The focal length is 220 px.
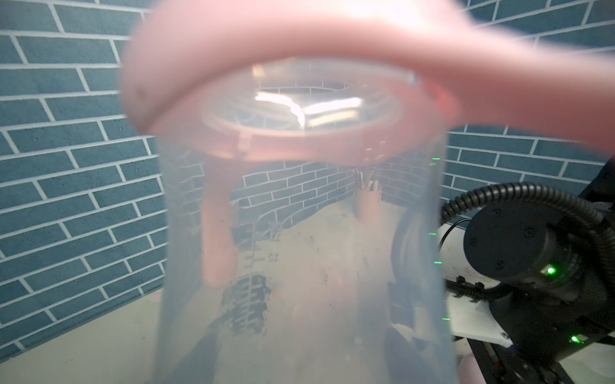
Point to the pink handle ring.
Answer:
(283, 99)

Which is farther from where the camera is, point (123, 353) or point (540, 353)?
point (123, 353)

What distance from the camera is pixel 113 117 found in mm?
415

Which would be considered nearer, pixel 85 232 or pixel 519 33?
pixel 85 232

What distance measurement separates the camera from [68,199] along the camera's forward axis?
0.41 meters

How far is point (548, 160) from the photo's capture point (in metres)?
0.55

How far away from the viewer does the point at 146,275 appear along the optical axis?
1.773 ft

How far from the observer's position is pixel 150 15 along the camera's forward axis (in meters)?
0.41

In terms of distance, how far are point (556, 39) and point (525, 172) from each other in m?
0.29

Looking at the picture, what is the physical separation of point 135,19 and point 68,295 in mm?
533

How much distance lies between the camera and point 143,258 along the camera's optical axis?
527mm

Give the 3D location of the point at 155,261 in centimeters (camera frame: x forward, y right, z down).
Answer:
(54.7, -36.7, 13.1)

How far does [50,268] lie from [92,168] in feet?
0.66

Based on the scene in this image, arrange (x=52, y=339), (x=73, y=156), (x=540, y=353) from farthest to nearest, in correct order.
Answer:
(x=52, y=339) > (x=73, y=156) > (x=540, y=353)

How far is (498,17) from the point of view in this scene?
57.7 centimetres

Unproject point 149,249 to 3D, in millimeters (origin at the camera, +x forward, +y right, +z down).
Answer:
(529, -370, 99)

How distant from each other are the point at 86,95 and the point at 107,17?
0.13 metres

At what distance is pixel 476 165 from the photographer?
0.67 m
